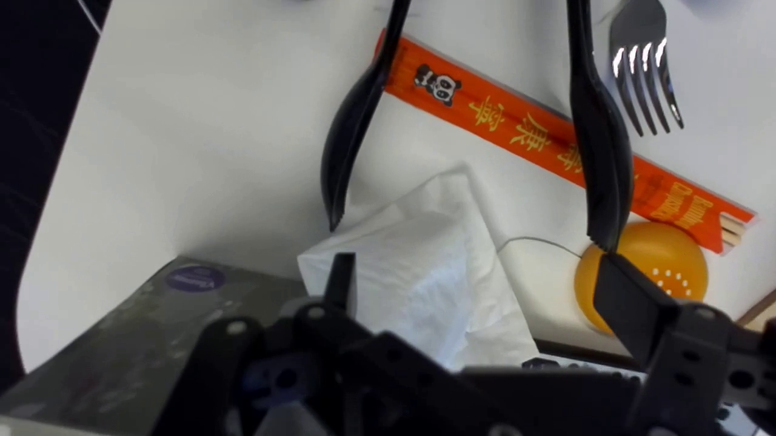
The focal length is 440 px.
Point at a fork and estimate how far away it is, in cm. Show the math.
Position in the image: (637, 32)
Endpoints: (613, 72), (667, 63)
Span in the image = √((667 − 613)² + (72 − 63)²) = 55 px
Actual span ≈ 2.7 cm
Depth = focal length × actual span / span in the image = 440 × 2.7 / 55 = 21.6 cm
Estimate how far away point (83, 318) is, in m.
0.284
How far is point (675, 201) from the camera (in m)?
0.248
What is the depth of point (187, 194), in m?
0.255
